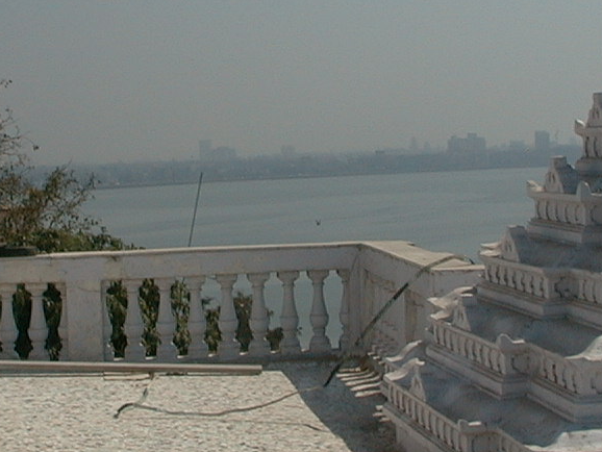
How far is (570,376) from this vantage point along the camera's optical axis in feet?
21.7

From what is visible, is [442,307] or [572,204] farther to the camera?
[442,307]

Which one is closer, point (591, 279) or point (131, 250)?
point (591, 279)

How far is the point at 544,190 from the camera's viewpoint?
308 inches

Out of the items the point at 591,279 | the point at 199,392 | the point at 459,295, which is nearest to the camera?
the point at 591,279

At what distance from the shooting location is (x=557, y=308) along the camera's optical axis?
7245mm

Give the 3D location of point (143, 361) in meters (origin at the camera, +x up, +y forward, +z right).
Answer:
(-1.37, 11.96, -1.59)

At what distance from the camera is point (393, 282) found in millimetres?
11198

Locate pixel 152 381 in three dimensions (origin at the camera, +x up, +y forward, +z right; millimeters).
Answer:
(-1466, 11212, -1404)

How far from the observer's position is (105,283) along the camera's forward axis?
12.2 m

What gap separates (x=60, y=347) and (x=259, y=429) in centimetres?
398

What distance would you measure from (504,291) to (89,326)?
18.6 ft

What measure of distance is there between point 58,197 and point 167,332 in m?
10.8

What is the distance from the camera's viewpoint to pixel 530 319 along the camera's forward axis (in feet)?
24.3

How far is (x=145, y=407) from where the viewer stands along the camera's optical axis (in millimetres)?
10139

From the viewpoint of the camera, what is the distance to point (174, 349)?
12.1 metres

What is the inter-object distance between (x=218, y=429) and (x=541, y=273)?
129 inches

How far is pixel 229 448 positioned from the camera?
8.80 m

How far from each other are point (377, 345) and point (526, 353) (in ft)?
14.8

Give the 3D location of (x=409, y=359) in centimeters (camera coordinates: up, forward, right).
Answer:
(-99, 890, 80)

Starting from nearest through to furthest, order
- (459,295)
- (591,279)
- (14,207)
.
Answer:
1. (591,279)
2. (459,295)
3. (14,207)

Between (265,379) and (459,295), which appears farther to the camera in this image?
(265,379)

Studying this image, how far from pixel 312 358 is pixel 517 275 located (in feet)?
16.1
